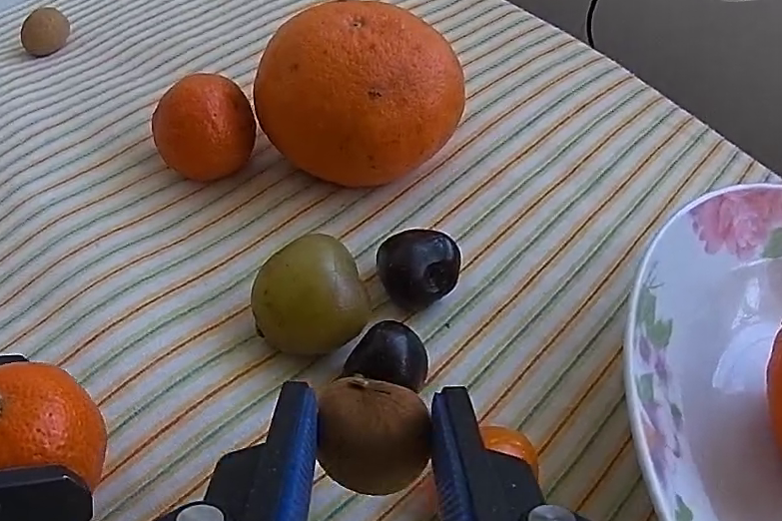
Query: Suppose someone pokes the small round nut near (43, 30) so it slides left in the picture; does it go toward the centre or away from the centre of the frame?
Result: away from the centre
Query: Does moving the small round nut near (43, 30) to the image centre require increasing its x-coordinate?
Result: yes
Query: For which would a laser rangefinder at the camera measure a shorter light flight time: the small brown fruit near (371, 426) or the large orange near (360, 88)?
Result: the small brown fruit
